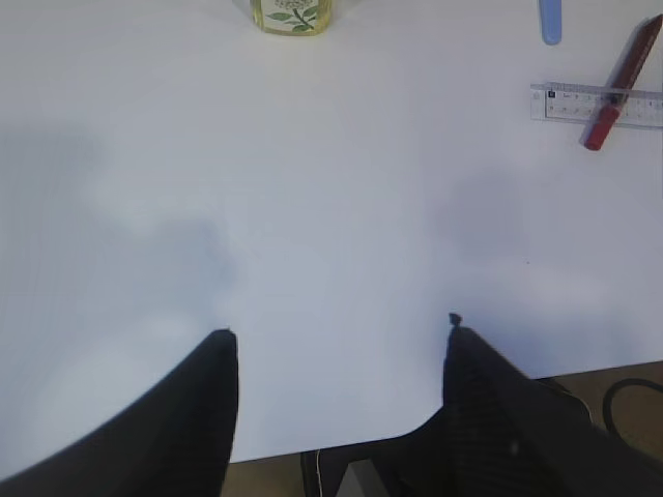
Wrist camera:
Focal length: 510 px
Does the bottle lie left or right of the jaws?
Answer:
left
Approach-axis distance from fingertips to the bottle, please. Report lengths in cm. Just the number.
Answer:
29.9
